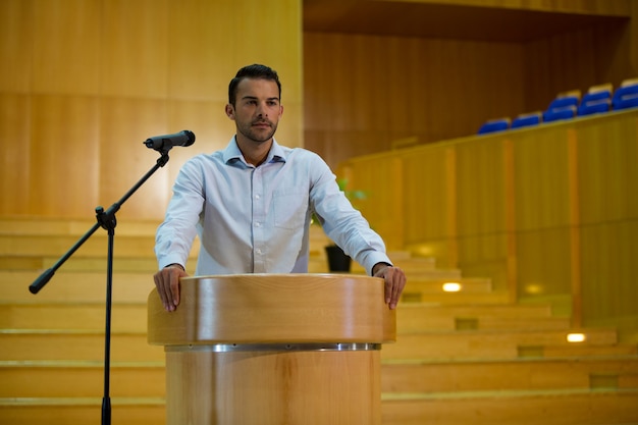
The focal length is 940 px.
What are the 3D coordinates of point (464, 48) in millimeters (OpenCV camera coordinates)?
(1716, -1938, 11094)

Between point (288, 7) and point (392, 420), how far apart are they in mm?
4409

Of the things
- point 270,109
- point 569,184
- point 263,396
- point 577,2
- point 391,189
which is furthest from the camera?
point 577,2

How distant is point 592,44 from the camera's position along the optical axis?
34.6ft

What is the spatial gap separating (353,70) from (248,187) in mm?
8573

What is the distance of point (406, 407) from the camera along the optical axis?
14.9 ft

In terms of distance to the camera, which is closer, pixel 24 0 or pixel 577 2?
pixel 24 0

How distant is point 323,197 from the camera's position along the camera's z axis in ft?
7.82

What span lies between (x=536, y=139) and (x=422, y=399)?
3181 mm

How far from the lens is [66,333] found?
4734mm

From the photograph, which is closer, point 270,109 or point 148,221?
point 270,109

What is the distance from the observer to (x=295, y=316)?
5.98 feet

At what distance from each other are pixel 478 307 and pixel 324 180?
3.85 m

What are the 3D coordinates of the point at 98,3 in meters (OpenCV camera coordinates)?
(-1.78, -1.69, 7.59)

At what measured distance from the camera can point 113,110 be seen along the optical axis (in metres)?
7.51

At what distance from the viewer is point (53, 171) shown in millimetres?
7395

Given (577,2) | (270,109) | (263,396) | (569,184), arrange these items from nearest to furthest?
(263,396) → (270,109) → (569,184) → (577,2)

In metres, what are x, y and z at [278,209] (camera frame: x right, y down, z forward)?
(-0.10, -0.01, 2.35)

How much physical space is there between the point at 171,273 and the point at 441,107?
926cm

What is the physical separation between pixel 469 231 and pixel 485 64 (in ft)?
13.7

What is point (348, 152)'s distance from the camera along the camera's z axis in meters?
10.5

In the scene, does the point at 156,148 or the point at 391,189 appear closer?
the point at 156,148

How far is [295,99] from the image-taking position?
306 inches
